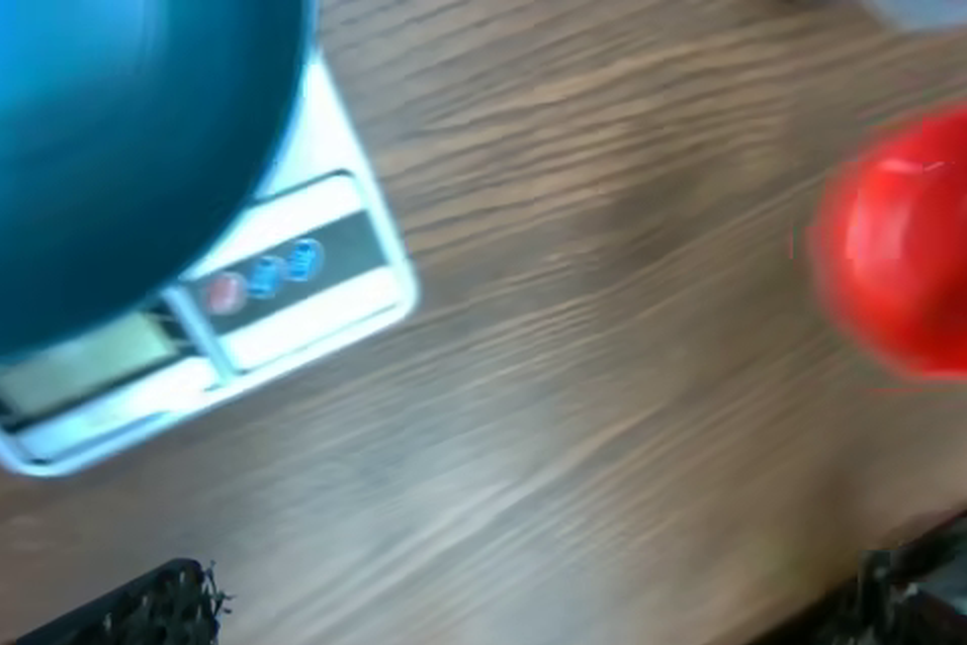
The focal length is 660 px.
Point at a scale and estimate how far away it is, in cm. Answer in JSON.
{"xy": [302, 284], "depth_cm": 23.6}
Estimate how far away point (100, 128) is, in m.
0.181
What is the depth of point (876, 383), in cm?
39.8
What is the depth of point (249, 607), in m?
0.291
